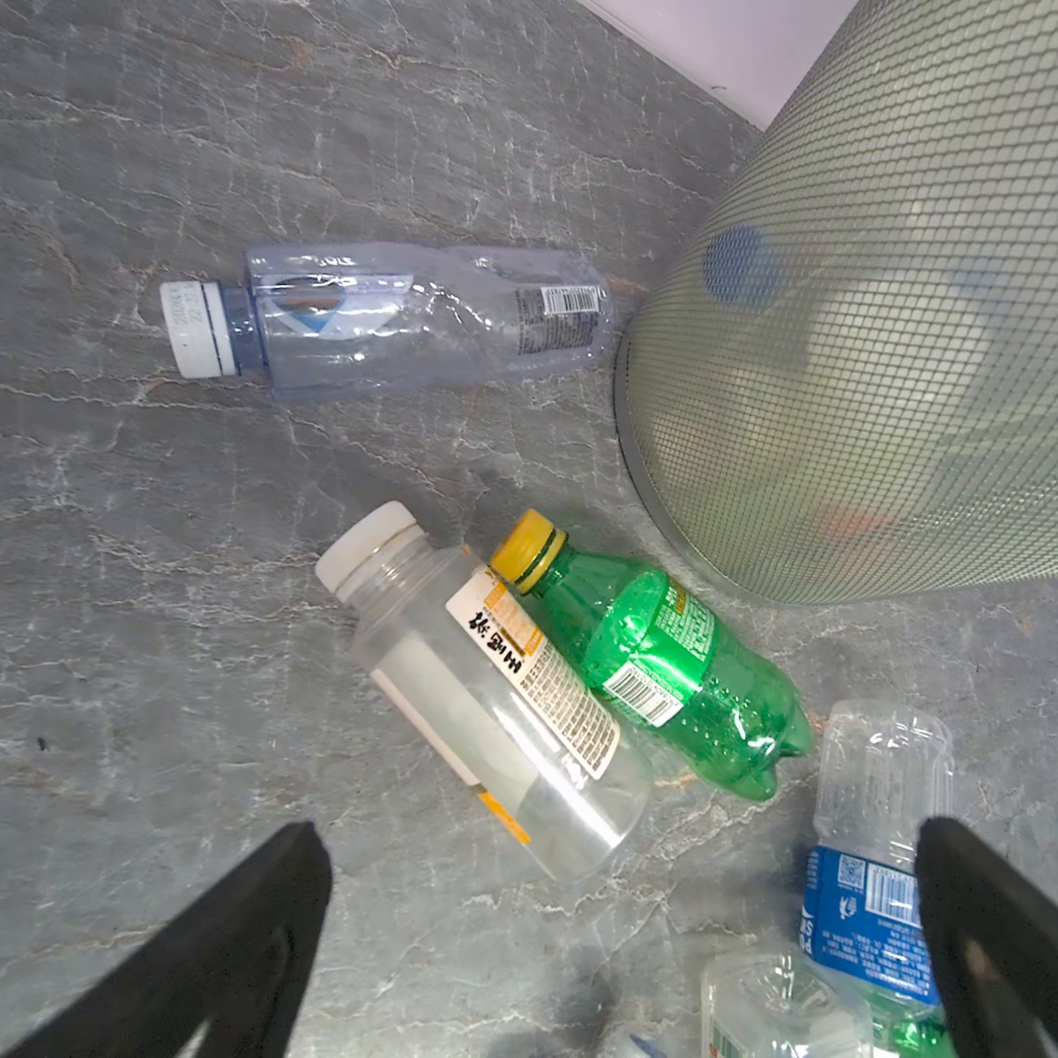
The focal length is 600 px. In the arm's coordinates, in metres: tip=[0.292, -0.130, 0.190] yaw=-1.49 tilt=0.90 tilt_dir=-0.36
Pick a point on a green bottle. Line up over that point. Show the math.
Green bottle: pixel (647, 644)
Spot straight below the gripper: (396, 788)
Error right in the image ≈ 0.083 m
Error up in the image ≈ 0.051 m
Image right, in the arm's axes = (cos(yaw), sin(yaw)) = (cos(-1.49), sin(-1.49)) = (0.081, -0.997)
Image up, in the arm's axes = (-sin(yaw), cos(yaw)) = (0.997, 0.081)
Move = error right × image right + error up × image up = 0.083 × (0.081, -0.997) + 0.051 × (0.997, 0.081) = (0.058, -0.079) m
Target = tip + move = (0.292, -0.130) + (0.058, -0.079) = (0.350, -0.209) m
Length of the move = √(0.058² + (-0.079)²) = 0.098 m
Lined up before the move (within 0.02 m)? 0.098 ≥ 0.02, so no
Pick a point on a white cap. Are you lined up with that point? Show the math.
White cap: pixel (195, 317)
Spot straight below the gripper: (396, 788)
Error right in the image ≈ -0.092 m
Error up in the image ≈ 0.152 m
Image right, in the arm's axes = (cos(yaw), sin(yaw)) = (cos(-1.49), sin(-1.49)) = (0.081, -0.997)
Image up, in the arm's axes = (-sin(yaw), cos(yaw)) = (0.997, 0.081)
Move = error right × image right + error up × image up = -0.092 × (0.081, -0.997) + 0.152 × (0.997, 0.081) = (0.144, 0.104) m
Target = tip + move = (0.292, -0.130) + (0.144, 0.104) = (0.436, -0.026) m
Length of the move = √(0.144² + 0.104²) = 0.178 m
Lined up (within 0.02 m)? 0.178 ≥ 0.02, so no
